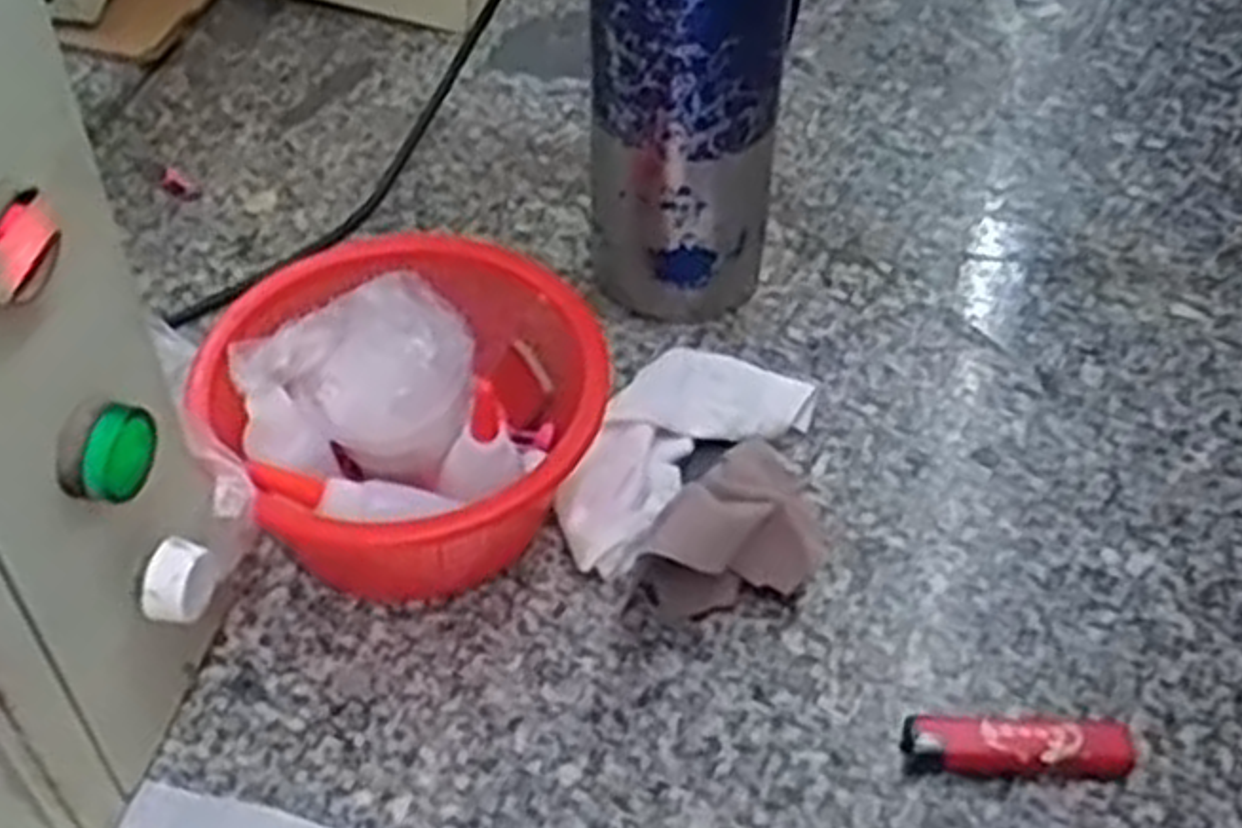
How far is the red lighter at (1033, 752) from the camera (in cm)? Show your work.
Endpoints: (899, 746), (1138, 752)
True size ~ 8.3 cm
Apparent size = sqrt((1138 - 899)**2 + (752 - 746)**2) = 239 px
Focal length ~ 1410 px
Depth = focal length * true size / apparent size = 1410 * 8.3 / 239 = 49.0 cm
